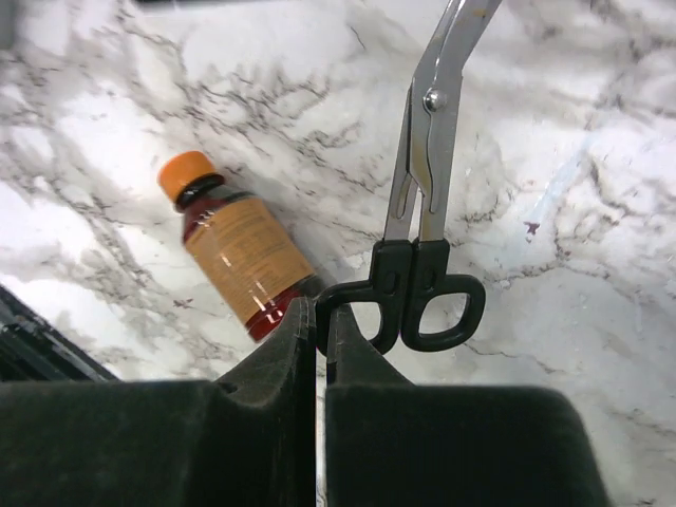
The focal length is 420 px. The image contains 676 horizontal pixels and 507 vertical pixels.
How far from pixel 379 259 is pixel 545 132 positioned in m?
0.110

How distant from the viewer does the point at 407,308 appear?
140 millimetres

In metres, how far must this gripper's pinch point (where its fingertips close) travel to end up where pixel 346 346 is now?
0.054

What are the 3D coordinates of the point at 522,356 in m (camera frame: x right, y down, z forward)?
(0.086, 0.047, 0.195)

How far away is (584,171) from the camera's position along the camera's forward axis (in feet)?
0.588

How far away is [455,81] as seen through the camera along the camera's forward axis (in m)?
0.107

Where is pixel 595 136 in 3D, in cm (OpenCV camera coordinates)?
(10.9, -5.2, 17.6)

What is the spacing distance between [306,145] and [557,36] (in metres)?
0.124

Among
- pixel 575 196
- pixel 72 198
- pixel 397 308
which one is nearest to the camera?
pixel 397 308

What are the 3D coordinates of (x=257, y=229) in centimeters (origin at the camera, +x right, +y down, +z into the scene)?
(-3.9, -1.3, 19.4)

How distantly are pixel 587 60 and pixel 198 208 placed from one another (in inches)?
7.29

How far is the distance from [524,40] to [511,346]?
0.139 metres

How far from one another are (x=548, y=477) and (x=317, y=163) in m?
0.202

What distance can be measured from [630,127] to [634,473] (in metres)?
0.154

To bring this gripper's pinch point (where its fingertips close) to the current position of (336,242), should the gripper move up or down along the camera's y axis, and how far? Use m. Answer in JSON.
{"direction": "up", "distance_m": 0.027}

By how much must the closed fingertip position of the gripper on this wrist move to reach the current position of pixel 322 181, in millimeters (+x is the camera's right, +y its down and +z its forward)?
(-4, -59, 69)

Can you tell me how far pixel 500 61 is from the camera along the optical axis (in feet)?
0.608

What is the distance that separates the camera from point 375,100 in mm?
205

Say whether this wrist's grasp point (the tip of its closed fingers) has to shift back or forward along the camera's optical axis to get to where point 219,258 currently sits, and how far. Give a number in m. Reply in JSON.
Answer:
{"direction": "forward", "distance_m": 0.042}

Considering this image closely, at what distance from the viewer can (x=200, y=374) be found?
0.841 feet

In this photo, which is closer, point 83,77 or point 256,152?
point 256,152

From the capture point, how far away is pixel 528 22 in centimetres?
18.0

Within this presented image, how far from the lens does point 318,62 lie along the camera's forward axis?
212 mm

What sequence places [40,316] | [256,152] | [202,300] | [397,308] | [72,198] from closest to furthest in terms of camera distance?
[397,308]
[256,152]
[202,300]
[72,198]
[40,316]

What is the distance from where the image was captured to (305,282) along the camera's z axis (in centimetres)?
19.4

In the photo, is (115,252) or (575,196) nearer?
(575,196)

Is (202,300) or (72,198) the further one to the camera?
(72,198)
